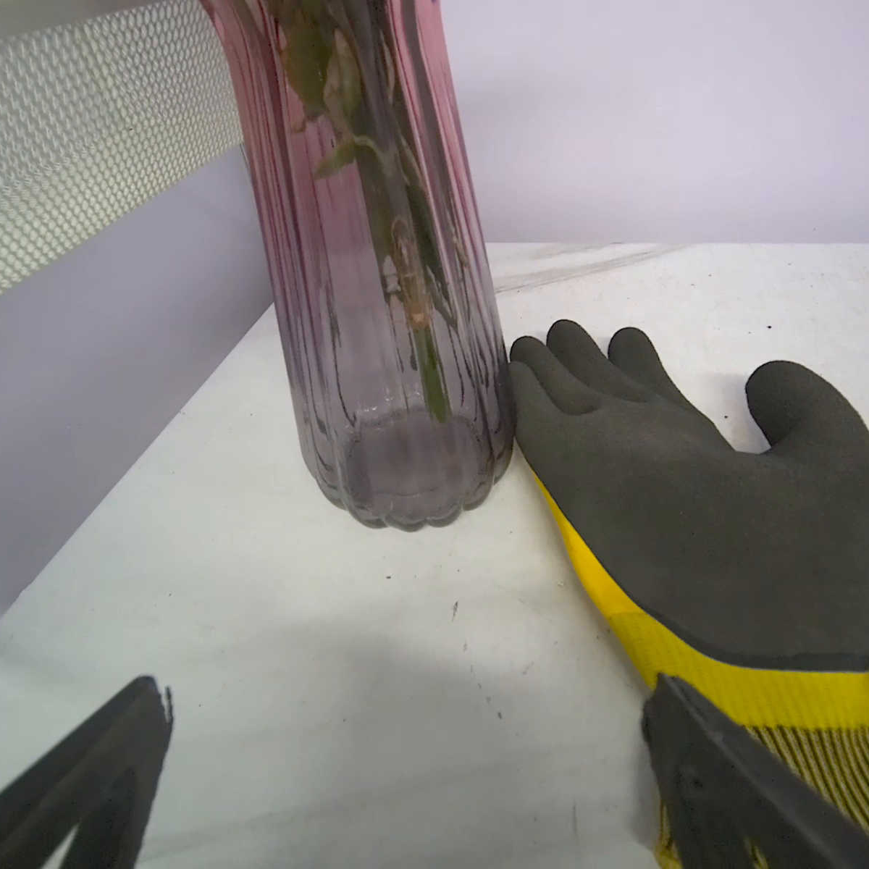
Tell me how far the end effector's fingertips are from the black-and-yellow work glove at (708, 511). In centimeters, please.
Something like 14.2 centimeters.
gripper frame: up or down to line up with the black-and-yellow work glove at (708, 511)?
Shift down.
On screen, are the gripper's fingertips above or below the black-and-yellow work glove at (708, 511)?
The gripper's fingertips appear below the black-and-yellow work glove at (708, 511) in the photo.
